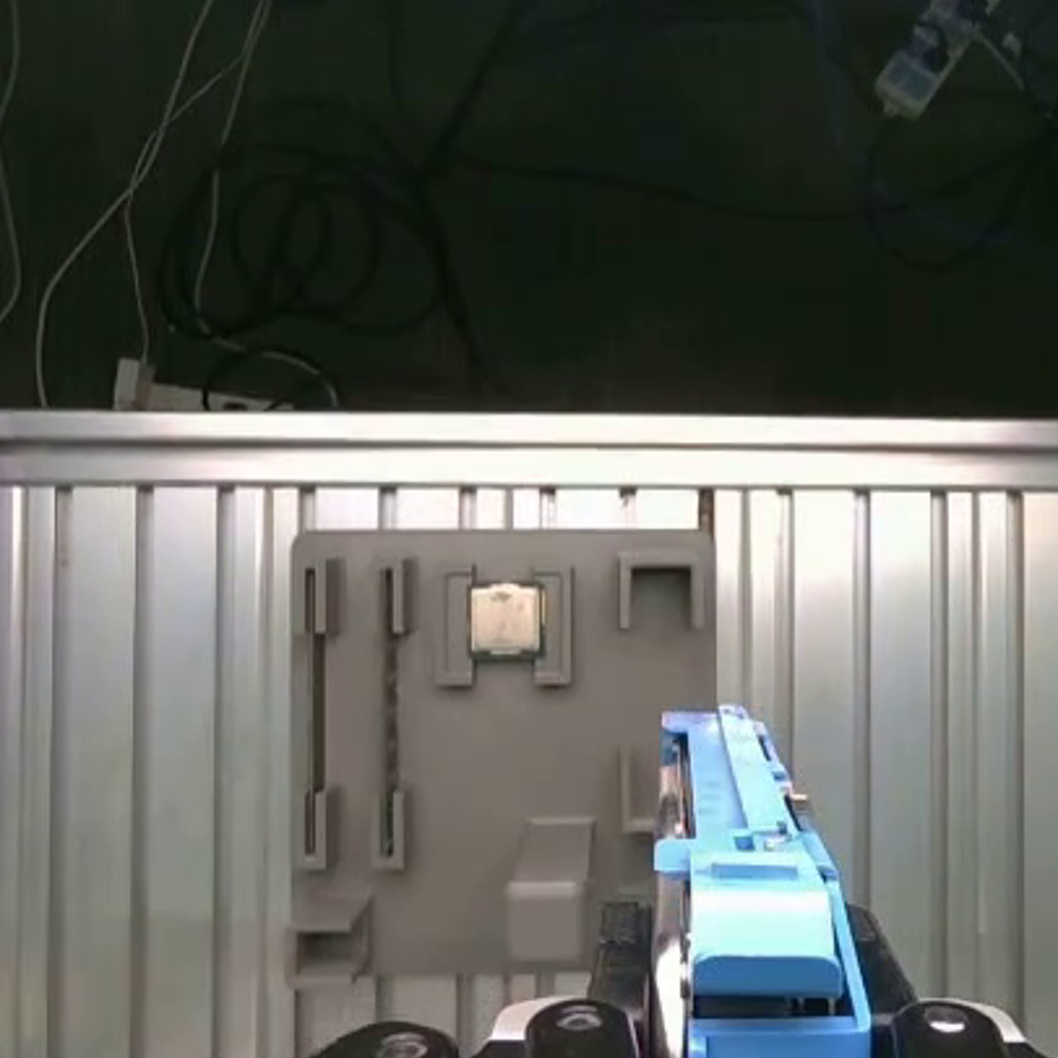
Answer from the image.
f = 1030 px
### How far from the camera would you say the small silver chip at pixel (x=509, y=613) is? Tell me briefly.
The small silver chip at pixel (x=509, y=613) is at a depth of 19.4 in.

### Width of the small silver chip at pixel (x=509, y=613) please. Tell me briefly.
The physical width of the small silver chip at pixel (x=509, y=613) comes out to 1.4 in.

